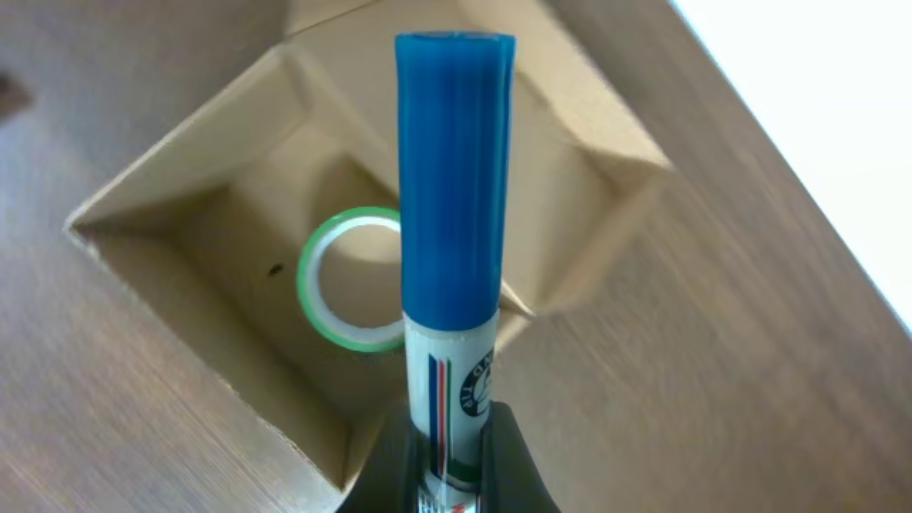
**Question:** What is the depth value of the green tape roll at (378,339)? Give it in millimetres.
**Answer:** 313 mm

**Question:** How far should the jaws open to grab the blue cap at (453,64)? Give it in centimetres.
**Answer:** 1.5 cm

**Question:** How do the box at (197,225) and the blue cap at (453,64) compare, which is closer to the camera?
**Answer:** the blue cap

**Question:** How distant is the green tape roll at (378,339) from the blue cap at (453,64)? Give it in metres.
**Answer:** 0.274 m

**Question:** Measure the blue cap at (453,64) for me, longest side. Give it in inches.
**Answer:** 1.6 in

